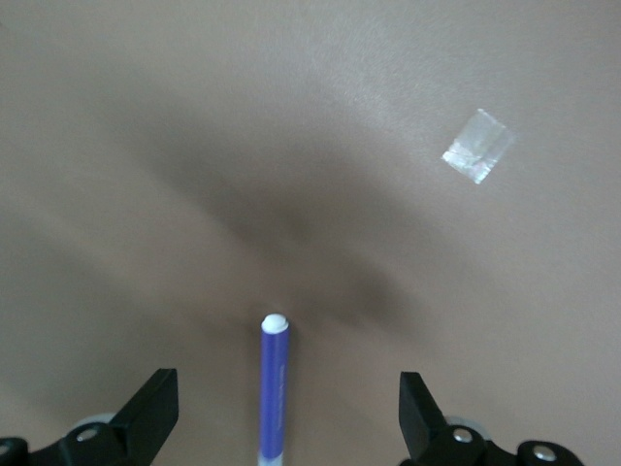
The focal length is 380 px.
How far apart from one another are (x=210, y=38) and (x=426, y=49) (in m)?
0.10

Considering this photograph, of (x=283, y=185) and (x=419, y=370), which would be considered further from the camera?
(x=419, y=370)

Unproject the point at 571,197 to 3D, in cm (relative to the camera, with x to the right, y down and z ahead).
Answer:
(13.0, -2.0, 18.8)

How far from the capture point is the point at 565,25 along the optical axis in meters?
0.17

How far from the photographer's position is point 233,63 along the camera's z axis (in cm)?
18.6

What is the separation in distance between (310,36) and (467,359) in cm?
19.5

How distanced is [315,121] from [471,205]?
0.09 metres

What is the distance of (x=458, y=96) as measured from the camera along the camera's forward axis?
7.09 inches

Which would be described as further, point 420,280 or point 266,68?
point 420,280

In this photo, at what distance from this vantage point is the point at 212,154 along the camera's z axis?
0.654 ft

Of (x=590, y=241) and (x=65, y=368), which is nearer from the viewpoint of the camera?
(x=590, y=241)

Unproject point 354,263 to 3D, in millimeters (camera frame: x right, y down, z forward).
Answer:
(23, 15, 209)

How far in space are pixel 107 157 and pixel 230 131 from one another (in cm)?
7.2

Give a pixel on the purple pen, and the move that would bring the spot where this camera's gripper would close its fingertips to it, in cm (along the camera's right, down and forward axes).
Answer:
(274, 389), offset (-1.4, 3.0, 6.3)

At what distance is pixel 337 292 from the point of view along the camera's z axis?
0.21 metres

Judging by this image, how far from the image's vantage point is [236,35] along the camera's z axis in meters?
0.18

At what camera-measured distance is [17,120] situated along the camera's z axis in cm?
20.5

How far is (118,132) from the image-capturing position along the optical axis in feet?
0.66
